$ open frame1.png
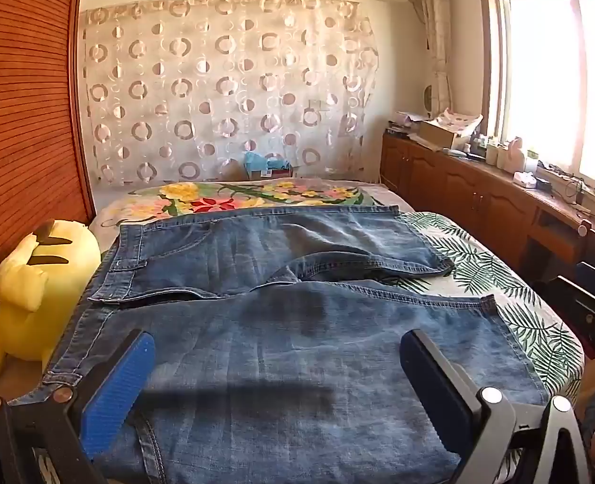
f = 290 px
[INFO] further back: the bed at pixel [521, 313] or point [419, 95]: point [419, 95]
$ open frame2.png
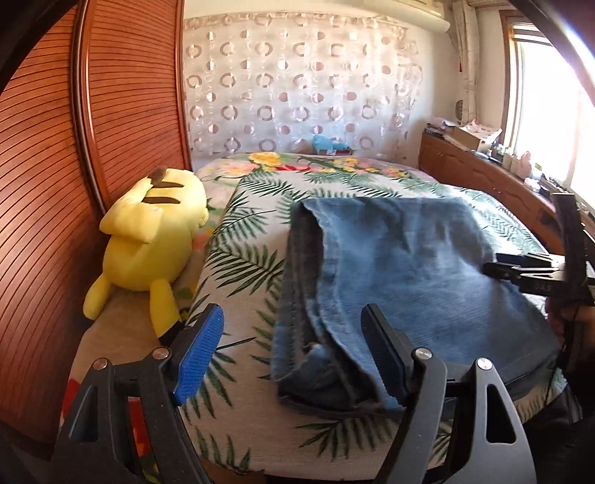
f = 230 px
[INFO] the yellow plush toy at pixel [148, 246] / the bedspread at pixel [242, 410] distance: 37.3 cm
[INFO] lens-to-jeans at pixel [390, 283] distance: 18.1 cm
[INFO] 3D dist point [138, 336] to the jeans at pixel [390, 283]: 44.6 cm
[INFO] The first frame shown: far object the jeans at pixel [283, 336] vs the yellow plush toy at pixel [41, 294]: the yellow plush toy
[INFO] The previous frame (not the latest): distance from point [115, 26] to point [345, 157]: 196.6 cm
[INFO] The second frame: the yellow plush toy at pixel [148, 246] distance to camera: 38.1 cm
